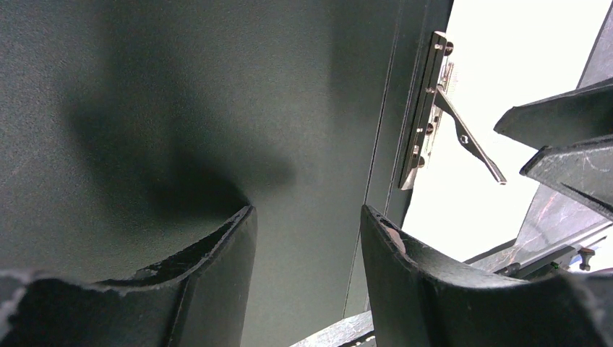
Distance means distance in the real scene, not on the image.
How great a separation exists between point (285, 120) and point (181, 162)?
50 millimetres

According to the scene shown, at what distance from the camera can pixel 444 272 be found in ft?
0.242

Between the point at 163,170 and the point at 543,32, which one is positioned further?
the point at 543,32

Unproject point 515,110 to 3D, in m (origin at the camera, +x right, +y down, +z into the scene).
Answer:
(0.104, -0.033, 0.159)

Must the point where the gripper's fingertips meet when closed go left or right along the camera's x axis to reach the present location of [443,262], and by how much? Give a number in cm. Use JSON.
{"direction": "right", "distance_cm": 3.7}

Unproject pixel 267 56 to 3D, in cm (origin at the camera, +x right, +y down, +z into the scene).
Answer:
(-1.8, -5.0, 13.2)

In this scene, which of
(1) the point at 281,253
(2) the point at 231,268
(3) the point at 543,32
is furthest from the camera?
(3) the point at 543,32

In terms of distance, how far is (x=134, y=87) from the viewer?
0.110 metres

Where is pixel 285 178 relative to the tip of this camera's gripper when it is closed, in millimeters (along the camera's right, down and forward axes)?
(-11, -16, 10)

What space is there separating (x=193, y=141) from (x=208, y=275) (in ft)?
0.222

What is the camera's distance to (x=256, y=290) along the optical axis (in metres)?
0.178

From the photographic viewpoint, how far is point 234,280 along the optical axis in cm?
10.4

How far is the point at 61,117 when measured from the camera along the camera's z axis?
0.337 feet

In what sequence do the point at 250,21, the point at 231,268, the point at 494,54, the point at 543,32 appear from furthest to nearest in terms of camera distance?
1. the point at 543,32
2. the point at 494,54
3. the point at 250,21
4. the point at 231,268

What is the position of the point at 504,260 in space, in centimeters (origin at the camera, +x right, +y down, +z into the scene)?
(23.3, 10.4, 37.3)

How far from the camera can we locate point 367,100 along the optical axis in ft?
0.556

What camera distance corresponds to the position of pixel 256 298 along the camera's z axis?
0.180 meters

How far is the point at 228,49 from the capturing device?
12.3 cm

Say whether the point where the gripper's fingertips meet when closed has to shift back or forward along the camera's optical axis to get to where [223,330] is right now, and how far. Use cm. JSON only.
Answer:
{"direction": "back", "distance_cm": 5.8}

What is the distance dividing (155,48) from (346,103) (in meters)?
0.091

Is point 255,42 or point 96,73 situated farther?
point 255,42

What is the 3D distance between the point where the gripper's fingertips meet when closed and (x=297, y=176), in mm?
23

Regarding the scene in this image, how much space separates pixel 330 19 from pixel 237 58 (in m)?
0.048

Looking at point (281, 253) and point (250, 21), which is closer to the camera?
point (250, 21)

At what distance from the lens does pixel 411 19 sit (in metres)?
0.165

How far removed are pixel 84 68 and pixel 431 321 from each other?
0.124m

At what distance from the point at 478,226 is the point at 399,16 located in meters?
0.222
